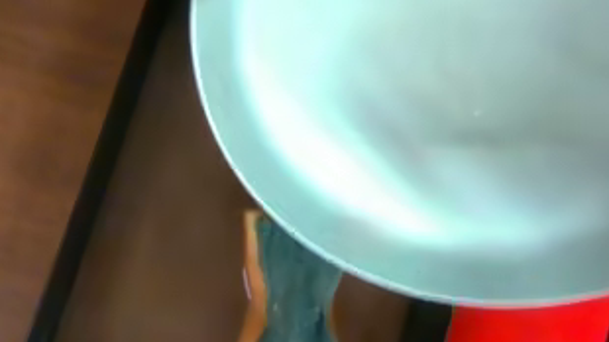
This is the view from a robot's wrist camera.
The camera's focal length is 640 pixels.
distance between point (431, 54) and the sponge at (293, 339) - 0.17 metres.
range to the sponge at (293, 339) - 0.31 metres.
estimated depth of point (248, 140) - 0.21 metres.
